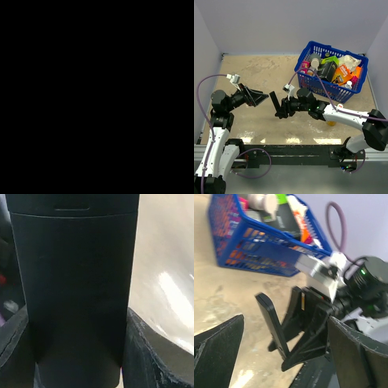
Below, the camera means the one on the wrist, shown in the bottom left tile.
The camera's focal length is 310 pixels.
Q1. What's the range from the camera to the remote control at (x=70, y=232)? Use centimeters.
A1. 9.9 cm

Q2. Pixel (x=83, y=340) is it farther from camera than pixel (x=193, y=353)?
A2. no

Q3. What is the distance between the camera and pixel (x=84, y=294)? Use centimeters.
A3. 11.4 cm

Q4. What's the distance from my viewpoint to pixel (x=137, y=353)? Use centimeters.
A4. 10.5 cm

